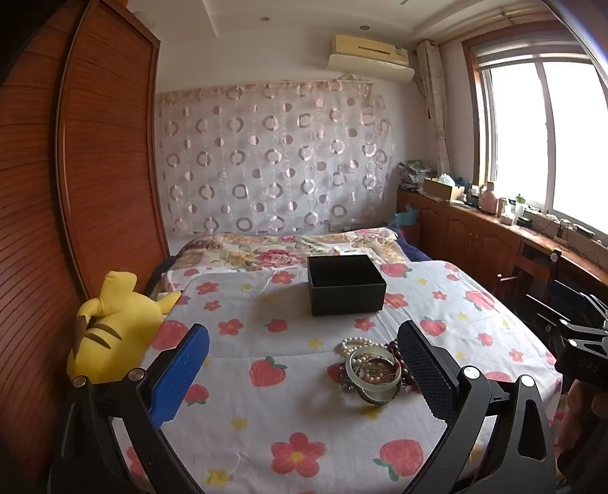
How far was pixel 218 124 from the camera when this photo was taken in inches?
70.27

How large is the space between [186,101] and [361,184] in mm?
1913

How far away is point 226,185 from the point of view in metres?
2.026

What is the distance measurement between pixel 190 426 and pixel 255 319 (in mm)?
219

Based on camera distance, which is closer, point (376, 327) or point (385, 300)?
point (376, 327)

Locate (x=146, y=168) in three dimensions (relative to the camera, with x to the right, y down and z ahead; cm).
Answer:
(-84.9, -48.8, 98.7)

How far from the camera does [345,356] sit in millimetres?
305

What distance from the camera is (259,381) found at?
26.8 centimetres

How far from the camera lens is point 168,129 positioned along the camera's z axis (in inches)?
66.86

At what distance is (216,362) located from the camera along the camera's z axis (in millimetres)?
293

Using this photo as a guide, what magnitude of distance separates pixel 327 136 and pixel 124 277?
2.026m

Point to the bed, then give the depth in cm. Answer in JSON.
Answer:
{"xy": [304, 437], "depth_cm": 19.5}

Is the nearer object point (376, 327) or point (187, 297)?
point (376, 327)

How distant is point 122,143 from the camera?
0.717m

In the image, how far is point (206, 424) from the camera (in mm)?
200

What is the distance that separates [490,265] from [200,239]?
1935mm

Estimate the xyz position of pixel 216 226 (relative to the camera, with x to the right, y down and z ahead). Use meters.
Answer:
(-0.857, -0.316, 2.161)

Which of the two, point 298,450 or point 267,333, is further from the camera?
point 267,333
